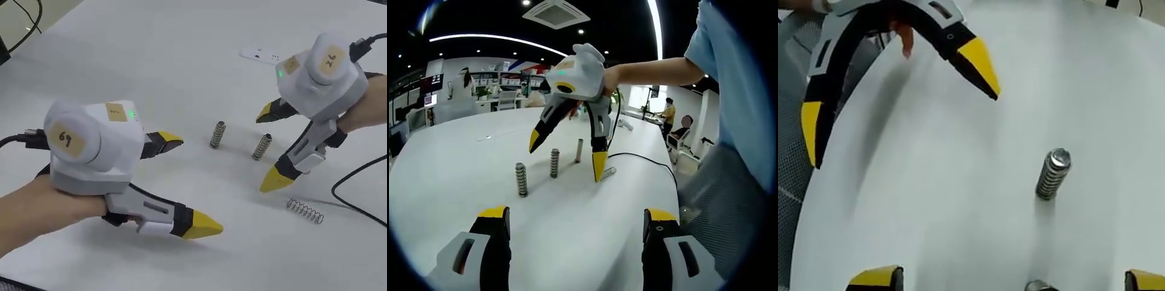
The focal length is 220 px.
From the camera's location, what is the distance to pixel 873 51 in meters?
0.316

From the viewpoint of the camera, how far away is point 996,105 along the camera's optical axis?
21.2 centimetres

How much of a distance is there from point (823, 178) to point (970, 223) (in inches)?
7.12

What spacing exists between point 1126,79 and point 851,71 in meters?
0.384

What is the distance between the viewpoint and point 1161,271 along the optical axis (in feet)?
0.337

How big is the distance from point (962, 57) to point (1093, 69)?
174 millimetres

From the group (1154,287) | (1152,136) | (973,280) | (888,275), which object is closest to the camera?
(1154,287)

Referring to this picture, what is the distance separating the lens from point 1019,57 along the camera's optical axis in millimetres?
249

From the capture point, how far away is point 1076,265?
12.5 cm

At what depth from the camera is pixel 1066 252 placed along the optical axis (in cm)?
13.2

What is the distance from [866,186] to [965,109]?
4.78 inches

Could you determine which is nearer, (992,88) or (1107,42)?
(992,88)

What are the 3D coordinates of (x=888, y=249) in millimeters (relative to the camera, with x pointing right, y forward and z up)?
(-72, 156, -81)

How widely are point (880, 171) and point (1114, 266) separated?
0.220m

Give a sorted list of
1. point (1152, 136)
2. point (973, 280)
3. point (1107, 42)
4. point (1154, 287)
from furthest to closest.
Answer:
point (1107, 42) → point (1152, 136) → point (973, 280) → point (1154, 287)

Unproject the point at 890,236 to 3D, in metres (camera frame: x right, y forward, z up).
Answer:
(-0.070, 0.161, -0.071)

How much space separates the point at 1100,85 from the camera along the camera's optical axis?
0.690ft

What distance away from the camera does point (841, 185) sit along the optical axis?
197 millimetres

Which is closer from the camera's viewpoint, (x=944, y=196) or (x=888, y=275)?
(x=888, y=275)

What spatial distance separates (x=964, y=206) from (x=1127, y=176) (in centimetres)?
14.3

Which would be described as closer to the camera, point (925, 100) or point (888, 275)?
point (888, 275)

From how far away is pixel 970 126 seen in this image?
204 millimetres

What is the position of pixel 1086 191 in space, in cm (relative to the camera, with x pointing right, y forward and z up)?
(9.1, 15.3, -3.5)
